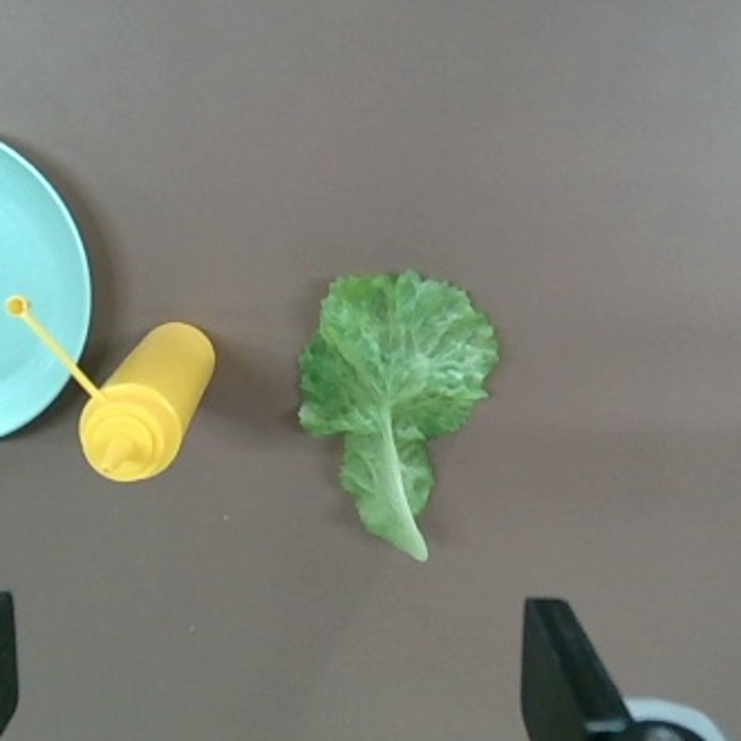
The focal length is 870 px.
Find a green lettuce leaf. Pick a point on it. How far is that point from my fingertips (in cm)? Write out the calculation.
Where the fingertips would meet: at (277, 619), depth ≈ 16.4 cm
Green lettuce leaf: at (401, 354), depth ≈ 51.8 cm
Forward = object depth - fingertip depth = 51.8 - 16.4 = 35.4 cm
Right of the fingertips ≈ 5.1 cm
Down from the fingertips ≈ -2.9 cm
Straight-line distance = √(forward² + right² + down²) = √(35.4² + 5.1² + (-2.9)²) = 35.9 cm
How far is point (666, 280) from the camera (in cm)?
52.0
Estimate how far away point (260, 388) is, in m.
0.542
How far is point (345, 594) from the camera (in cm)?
56.6
